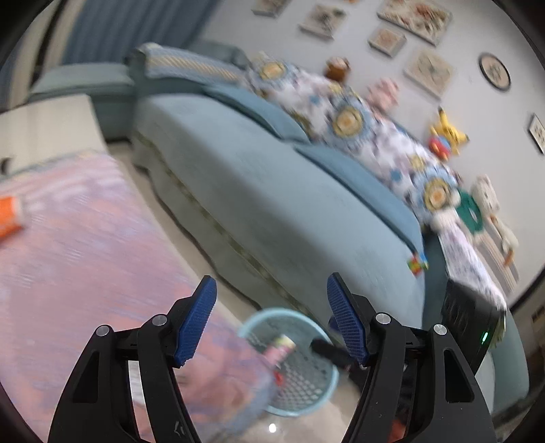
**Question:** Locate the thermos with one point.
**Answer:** not visible

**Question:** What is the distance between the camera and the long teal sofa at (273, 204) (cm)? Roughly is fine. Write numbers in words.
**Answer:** fifty-four centimetres

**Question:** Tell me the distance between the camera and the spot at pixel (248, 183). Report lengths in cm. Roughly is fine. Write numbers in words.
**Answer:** fifty-six centimetres

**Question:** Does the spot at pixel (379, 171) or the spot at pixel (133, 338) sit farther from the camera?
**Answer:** the spot at pixel (379, 171)

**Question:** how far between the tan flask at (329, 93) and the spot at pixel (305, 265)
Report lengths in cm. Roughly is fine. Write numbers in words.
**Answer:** not in view

